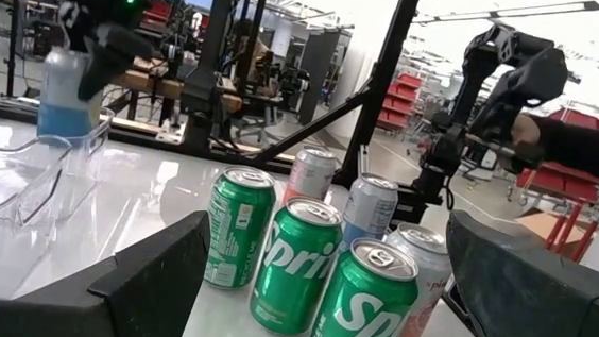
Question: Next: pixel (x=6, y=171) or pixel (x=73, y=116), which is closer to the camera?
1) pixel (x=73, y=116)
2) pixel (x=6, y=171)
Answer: 1

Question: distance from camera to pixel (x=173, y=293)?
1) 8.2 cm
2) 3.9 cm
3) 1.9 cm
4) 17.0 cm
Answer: 1

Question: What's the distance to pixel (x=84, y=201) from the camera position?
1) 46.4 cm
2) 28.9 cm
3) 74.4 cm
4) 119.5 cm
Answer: 1

